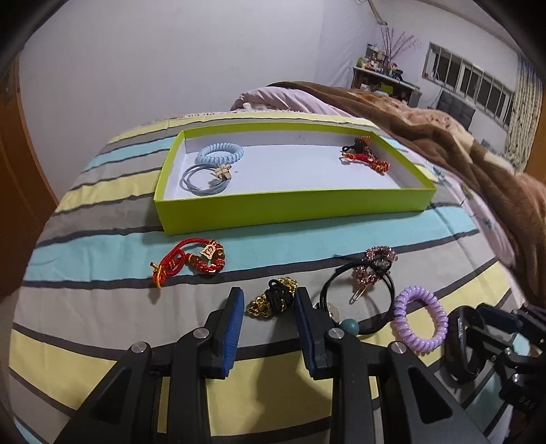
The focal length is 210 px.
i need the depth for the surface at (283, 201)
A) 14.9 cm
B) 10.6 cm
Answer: A
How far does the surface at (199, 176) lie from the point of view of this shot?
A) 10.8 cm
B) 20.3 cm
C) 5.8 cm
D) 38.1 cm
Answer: B
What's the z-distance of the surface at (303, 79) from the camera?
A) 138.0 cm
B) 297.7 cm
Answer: A
